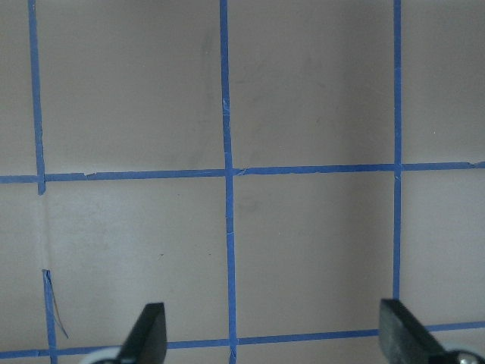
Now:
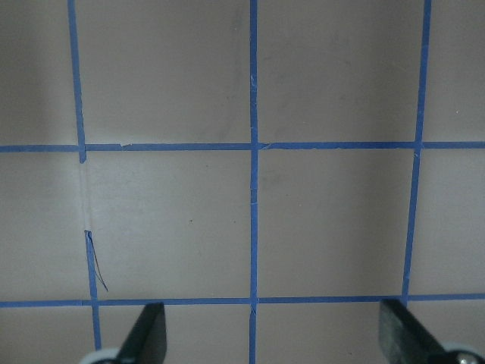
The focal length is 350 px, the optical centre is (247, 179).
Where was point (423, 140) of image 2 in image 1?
[402, 162]
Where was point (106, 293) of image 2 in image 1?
[66, 341]
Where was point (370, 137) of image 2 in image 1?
[349, 160]
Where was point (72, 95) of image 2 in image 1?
[31, 122]
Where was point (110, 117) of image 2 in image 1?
[73, 144]
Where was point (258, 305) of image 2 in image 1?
[238, 347]
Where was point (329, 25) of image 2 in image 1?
[301, 48]
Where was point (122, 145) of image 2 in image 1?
[85, 174]
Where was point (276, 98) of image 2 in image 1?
[250, 121]
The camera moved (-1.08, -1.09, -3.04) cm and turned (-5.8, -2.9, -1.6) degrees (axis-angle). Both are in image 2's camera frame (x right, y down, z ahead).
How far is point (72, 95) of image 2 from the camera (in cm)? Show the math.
Match in image 1: (31, 122)
Lens distortion: small
With the camera's turn undone = (31, 122) rotated by (5.8, 2.9, 1.6) degrees = (52, 81)
Parallax in x = 52 - 72 = -20 px
Pixels from centre = 52 - 247 = -195 px
Depth = (focal length * move right - pixels from centre * move ahead) / parallax = (350 * (-1.08) - (-195) * (-3.04)) / (-20) = (-378 - 592.8) / (-20) = -970.8 / (-20) = 48.5 cm
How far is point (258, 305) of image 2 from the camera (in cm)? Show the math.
Match in image 1: (238, 347)
Lens distortion: small
With the camera's turn undone = (238, 347) rotated by (5.8, 2.9, 1.6) degrees = (252, 305)
Parallax in x = 252 - 258 = -6 px, too small to triangulate
Depth ≈ 55.0 cm
